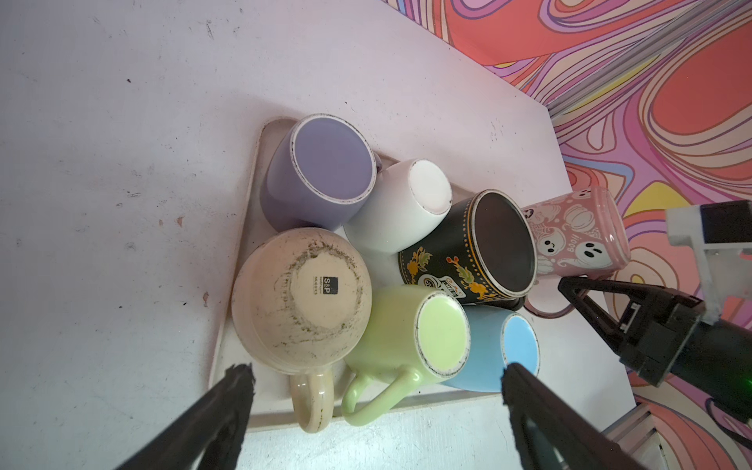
Question: To make the pink mug at pixel (578, 240) as far from the camera as the beige mug at pixel (300, 297), which way would the pink mug at pixel (578, 240) need to move, away from the camera or toward the camera?
Answer: Toward the camera

Question: Were the pink mug at pixel (578, 240) and the beige mug at pixel (300, 297) swapped, would the camera then see the pink mug at pixel (578, 240) to the left or right of the beige mug at pixel (300, 297)?
Answer: Left

Question: If the image were rotated 180 degrees in its own plane, which side of the pink mug at pixel (578, 240) would the beige mug at pixel (300, 297) be on, right or left?
Answer: Right

Question: For the beige mug at pixel (300, 297) and the pink mug at pixel (578, 240) to be equally far from the camera by moving only the pink mug at pixel (578, 240), should the pink mug at pixel (578, 240) go toward the camera or away from the camera?
Answer: Toward the camera

